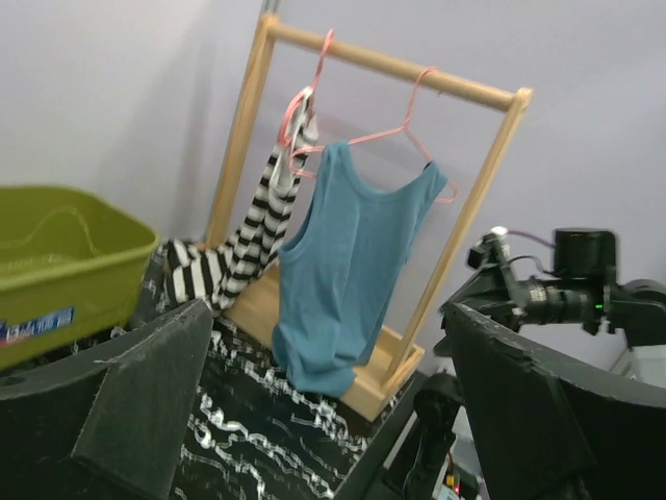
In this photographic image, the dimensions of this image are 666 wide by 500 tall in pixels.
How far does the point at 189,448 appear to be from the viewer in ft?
1.776

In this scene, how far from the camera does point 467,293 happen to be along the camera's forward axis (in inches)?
18.72

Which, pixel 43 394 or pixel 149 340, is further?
pixel 149 340

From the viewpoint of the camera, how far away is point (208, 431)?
0.575m

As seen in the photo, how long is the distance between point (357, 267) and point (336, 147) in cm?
23.9

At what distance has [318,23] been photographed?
949 millimetres

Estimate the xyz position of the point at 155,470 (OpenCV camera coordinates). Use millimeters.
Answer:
(-46, 55, 102)

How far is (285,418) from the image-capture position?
64.9 centimetres

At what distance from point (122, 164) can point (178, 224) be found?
0.259 m

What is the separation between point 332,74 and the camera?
0.965m

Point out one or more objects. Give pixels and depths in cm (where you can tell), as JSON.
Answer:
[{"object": "hanger", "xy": [407, 127]}, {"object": "rack", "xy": [366, 394], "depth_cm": 71.9}]

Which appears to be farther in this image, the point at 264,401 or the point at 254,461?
the point at 264,401

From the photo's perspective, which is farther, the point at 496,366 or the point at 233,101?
the point at 233,101

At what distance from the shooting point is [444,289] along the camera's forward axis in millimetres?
932

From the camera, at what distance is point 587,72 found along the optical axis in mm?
735

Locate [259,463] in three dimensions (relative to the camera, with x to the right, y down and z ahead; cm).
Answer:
(-10.4, 28.9, 55.8)

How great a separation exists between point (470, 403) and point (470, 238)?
807mm

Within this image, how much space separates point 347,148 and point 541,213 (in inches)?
17.29
